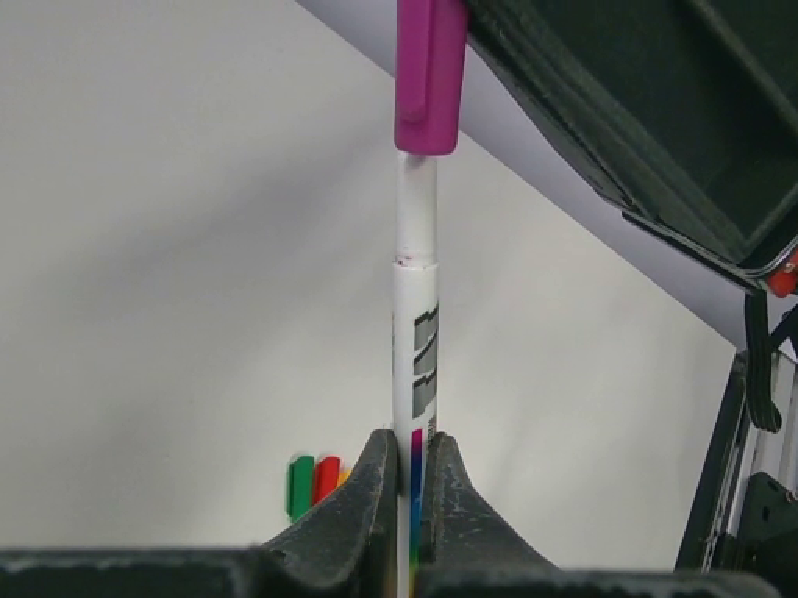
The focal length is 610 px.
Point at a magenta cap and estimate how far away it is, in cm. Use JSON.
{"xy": [430, 69], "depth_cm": 9.6}
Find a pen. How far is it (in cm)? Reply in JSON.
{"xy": [414, 334], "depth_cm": 13.2}
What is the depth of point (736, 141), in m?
0.113
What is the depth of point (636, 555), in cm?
44.5
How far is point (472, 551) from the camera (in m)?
0.084
